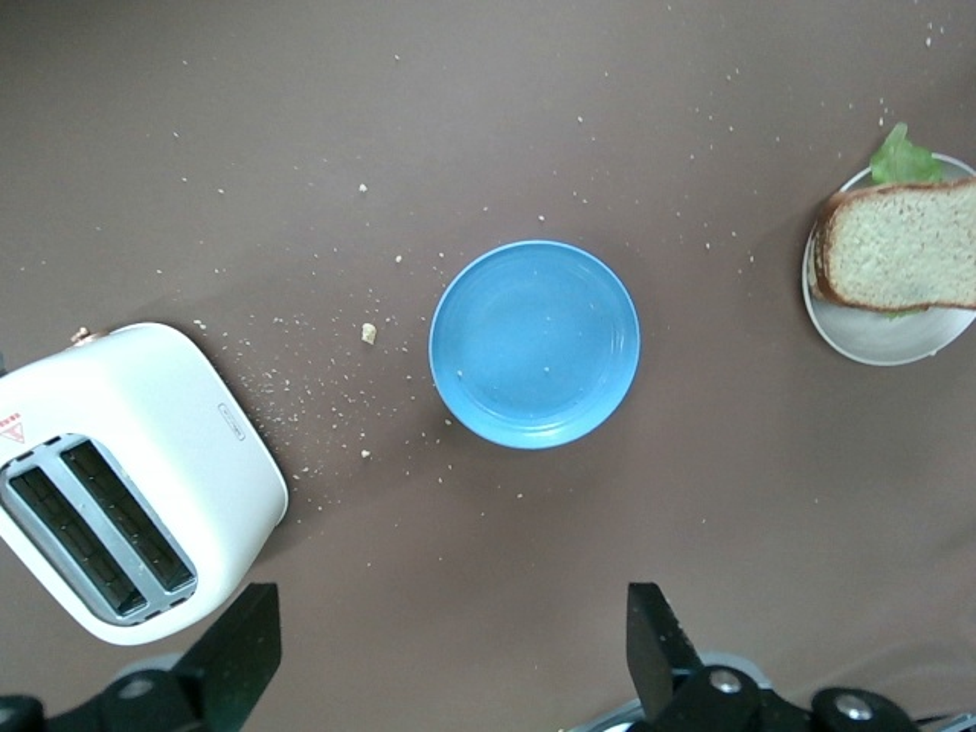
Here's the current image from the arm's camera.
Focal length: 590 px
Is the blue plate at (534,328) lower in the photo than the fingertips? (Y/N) N.
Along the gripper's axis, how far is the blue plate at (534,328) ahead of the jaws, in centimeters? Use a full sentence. The approach-axis offset between the TCP and the blue plate at (534,328) is 40.7 cm.
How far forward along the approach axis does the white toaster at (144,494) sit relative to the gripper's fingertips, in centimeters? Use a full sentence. The forward distance from the fingertips along the gripper's pointing direction to the white toaster at (144,494) is 24.6 cm.
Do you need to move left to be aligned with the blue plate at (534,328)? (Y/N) N
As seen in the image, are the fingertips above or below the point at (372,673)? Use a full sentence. The fingertips appear above the point at (372,673) in the image.
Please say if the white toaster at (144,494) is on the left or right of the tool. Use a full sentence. Measured against the claw, the white toaster at (144,494) lies left.
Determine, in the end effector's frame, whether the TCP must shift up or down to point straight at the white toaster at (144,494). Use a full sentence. For pointing at the white toaster at (144,494), the required vertical shift in the gripper frame is down.
